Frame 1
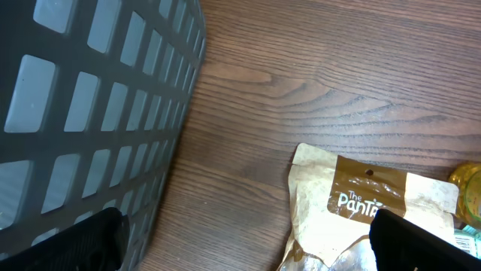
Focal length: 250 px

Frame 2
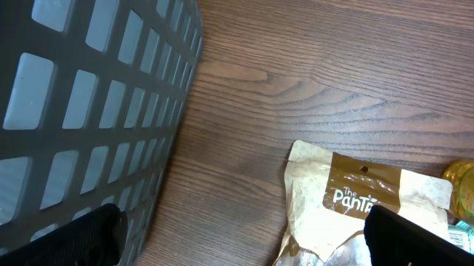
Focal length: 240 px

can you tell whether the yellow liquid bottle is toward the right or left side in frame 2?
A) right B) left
A) right
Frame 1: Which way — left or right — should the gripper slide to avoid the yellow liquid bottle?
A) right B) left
B) left
